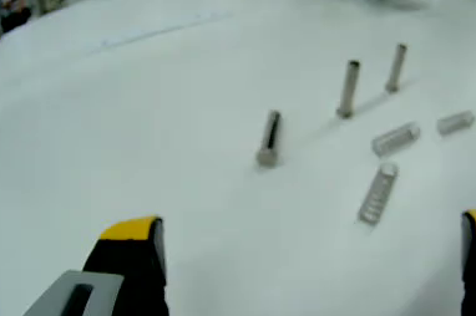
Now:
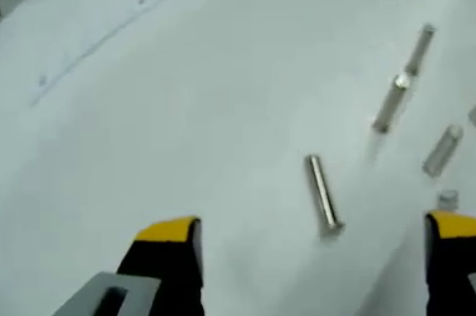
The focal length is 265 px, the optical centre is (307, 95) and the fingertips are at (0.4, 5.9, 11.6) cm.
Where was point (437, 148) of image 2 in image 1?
[391, 133]
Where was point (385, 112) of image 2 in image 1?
[345, 94]
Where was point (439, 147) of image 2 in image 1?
[392, 133]
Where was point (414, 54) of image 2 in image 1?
[392, 70]
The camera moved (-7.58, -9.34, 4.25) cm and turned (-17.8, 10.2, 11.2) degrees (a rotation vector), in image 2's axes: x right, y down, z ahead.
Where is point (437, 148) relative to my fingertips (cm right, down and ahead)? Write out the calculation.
Same point in image 1: (391, 133)
Lens distortion: large, but it has little effect on this depth
Corrected for the turn = (391, 133) rotated by (17.8, -10.2, -11.2) degrees = (340, 38)
Disparity in y = 38 - 148 = -110 px
Pixels from centre = 38 - 95 = -57 px
Depth = (focal length * move down - pixels from centre * move ahead) / disparity = (265 * (-9.34) - (-57) * 4.25) / (-110) = (-2475.1 - (-242.25)) / (-110) = -2232.85 / (-110) = 20.3 cm
Right of the camera ~ 11.0 cm
Down from the camera ~ 4.6 cm
Offset = (right, down, depth) - fingertips = (11.0, 4.6, 20.3) - (0.4, 5.9, 11.6) = (10.6, -1.3, 8.7) cm
Between the fingers? no
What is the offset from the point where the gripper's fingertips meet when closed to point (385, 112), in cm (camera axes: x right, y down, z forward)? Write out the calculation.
Same point in image 1: (345, 94)
Lens distortion: small
Corrected for the turn = (345, 94) rotated by (17.8, -10.2, -11.2) degrees = (289, 6)
Disparity in y = 6 - 112 = -106 px
Pixels from centre = 6 - 95 = -89 px
Depth = (focal length * move down - pixels from centre * move ahead) / disparity = (265 * (-9.34) - (-89) * 4.25) / (-106) = (-2475.1 - (-378.25)) / (-106) = -2096.85 / (-106) = 19.8 cm
Right of the camera ~ 6.0 cm
Down from the camera ~ 1.3 cm
Offset = (right, down, depth) - fingertips = (6.0, 1.3, 19.8) - (0.4, 5.9, 11.6) = (5.6, -4.6, 8.2) cm
Between the fingers? no
